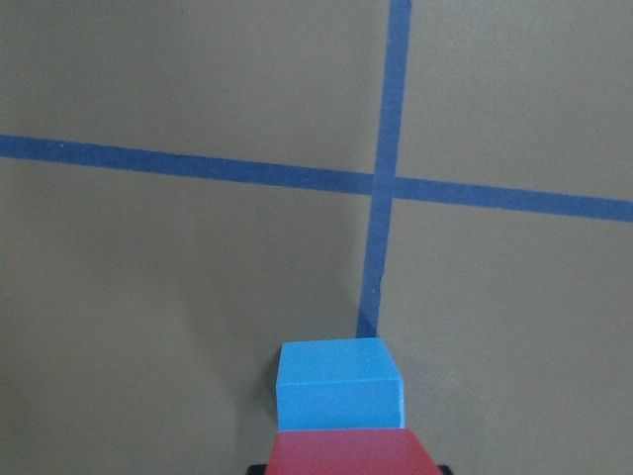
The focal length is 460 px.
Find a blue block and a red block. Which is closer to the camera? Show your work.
Blue block: at (334, 383), depth ≈ 17.0 cm
Red block: at (348, 450), depth ≈ 14.8 cm
Comparison: 14.8 < 17.0
Closer: red block
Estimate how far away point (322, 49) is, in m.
0.206
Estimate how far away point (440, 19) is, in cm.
20.7
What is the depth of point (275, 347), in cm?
22.0
